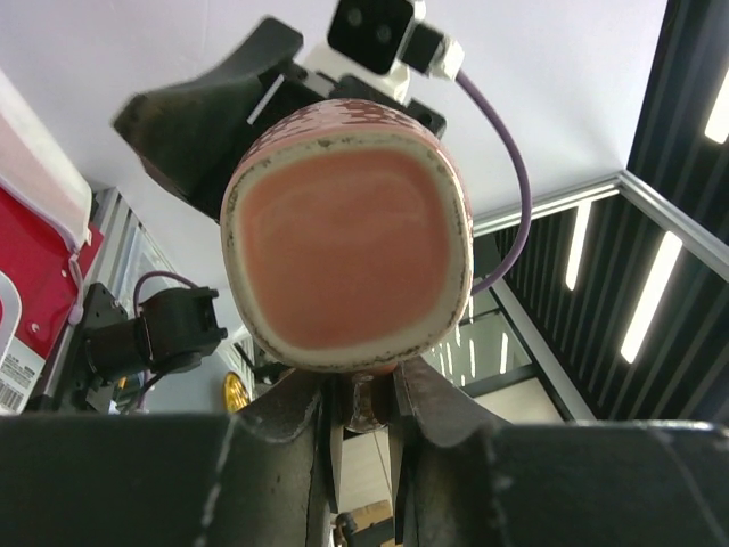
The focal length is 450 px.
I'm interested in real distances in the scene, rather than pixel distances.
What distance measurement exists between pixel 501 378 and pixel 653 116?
8.015ft

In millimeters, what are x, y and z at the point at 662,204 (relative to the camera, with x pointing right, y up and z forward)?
(559, 136, 848)

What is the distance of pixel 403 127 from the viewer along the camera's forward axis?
0.243 ft

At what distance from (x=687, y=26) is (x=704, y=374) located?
176.4cm

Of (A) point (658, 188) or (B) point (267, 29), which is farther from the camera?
(A) point (658, 188)

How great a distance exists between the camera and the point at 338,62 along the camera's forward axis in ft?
0.821

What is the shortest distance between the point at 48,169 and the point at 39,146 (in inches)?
1.18

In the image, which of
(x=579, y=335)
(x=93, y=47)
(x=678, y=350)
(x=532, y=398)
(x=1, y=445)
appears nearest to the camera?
(x=1, y=445)

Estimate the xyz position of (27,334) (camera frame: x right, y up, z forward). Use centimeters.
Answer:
(-31.9, -5.5, 40.9)

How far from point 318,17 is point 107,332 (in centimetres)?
48.1

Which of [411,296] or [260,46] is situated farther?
[260,46]

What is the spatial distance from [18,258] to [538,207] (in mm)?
851

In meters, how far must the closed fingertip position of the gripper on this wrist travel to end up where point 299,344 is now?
0.063

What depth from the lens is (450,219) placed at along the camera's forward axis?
0.078m

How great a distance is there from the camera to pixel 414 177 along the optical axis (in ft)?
0.248

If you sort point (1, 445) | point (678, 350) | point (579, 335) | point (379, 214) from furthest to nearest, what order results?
1. point (579, 335)
2. point (678, 350)
3. point (379, 214)
4. point (1, 445)

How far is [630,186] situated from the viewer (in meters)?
0.898

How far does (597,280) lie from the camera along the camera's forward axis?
312.9 cm

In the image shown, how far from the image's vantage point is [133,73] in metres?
0.594

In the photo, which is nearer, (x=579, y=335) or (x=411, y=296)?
(x=411, y=296)

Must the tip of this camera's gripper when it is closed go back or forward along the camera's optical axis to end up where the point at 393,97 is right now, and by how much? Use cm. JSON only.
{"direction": "forward", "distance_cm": 9.6}

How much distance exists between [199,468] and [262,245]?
52 millimetres

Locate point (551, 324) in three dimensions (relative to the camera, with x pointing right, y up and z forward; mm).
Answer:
(1584, -429, 3902)

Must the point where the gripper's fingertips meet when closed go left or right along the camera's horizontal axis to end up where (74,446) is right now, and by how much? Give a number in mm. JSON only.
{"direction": "left", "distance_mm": 20}

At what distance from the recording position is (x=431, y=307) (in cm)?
8.3

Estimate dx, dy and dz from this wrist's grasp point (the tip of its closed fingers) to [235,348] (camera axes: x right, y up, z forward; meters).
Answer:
(-0.315, -0.151, 0.889)

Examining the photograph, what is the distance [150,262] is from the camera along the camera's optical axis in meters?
0.731
